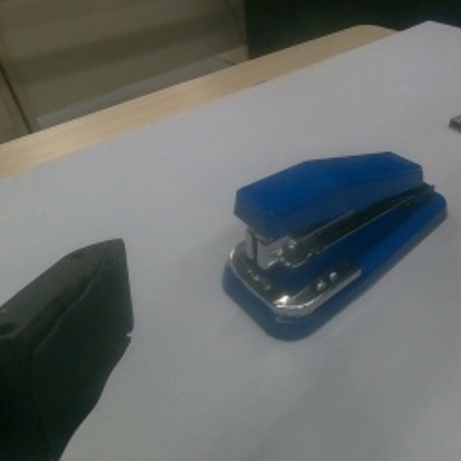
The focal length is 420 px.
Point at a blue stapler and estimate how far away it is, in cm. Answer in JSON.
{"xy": [337, 216], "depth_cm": 18.9}
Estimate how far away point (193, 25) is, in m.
1.536
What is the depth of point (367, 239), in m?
0.213
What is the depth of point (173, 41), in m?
1.507
